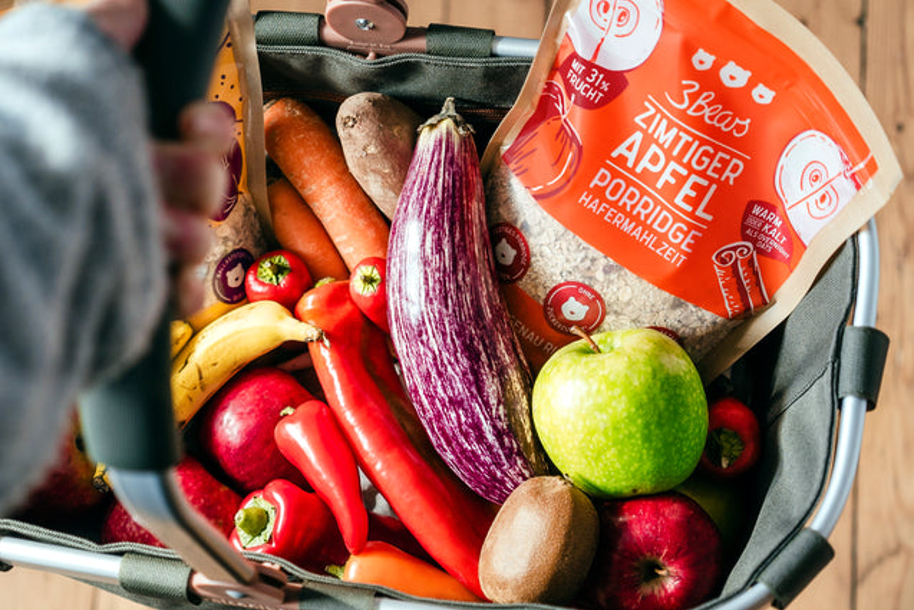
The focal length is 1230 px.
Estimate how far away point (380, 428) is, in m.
0.58
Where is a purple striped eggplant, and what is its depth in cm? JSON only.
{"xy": [457, 319], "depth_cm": 55.0}
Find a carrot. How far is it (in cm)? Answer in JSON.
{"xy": [324, 180], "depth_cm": 61.1}
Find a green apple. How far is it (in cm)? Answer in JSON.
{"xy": [622, 412], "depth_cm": 51.0}
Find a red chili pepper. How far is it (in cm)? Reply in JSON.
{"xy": [392, 434], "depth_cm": 58.0}
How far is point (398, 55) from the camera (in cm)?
57.5
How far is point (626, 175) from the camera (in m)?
0.56
